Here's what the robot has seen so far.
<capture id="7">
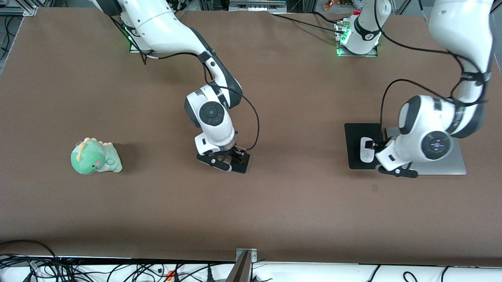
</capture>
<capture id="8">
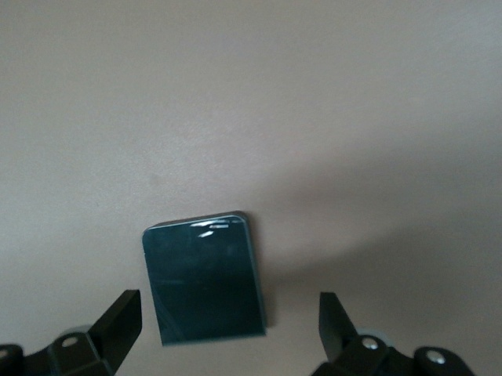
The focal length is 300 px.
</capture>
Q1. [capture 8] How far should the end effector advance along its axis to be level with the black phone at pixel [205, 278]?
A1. 3.7 centimeters forward.

